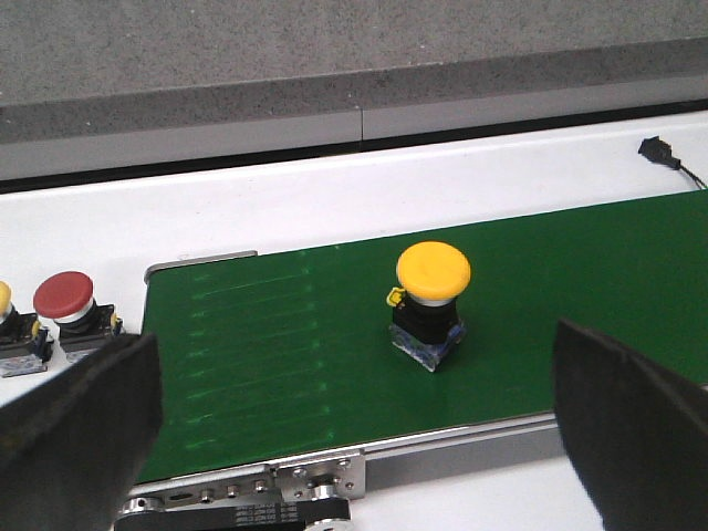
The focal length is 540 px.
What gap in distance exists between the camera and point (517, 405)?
0.306 m

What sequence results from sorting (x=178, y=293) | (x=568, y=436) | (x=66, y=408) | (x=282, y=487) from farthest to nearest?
(x=178, y=293) → (x=282, y=487) → (x=568, y=436) → (x=66, y=408)

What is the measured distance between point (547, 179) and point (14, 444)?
0.528m

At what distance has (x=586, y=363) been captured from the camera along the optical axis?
0.091 meters

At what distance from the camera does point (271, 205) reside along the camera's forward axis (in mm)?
523

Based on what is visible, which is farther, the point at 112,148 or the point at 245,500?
the point at 112,148

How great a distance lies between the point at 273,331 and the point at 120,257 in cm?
21.3

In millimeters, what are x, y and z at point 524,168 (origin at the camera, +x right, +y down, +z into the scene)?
(170, -72, 545)

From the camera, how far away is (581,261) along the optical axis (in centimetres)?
37.4

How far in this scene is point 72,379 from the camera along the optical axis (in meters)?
0.076

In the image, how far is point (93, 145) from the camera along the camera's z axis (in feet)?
1.734

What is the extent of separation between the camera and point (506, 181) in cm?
53.2

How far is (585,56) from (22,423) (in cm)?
56.5

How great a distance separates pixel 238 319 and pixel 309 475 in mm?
107

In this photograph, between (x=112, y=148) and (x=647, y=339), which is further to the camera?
(x=112, y=148)

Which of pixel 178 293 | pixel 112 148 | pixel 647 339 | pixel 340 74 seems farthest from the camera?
pixel 112 148

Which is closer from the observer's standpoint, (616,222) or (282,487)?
(282,487)

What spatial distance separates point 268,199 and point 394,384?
26.7 centimetres

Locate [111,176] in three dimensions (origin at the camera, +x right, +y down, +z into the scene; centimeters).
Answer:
(-24.9, -6.6, 55.8)

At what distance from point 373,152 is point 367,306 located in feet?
0.841

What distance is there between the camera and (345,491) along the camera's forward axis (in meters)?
0.323

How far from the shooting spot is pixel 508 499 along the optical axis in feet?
1.100

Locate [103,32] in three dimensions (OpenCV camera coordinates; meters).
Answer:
(-0.260, -0.215, 0.565)
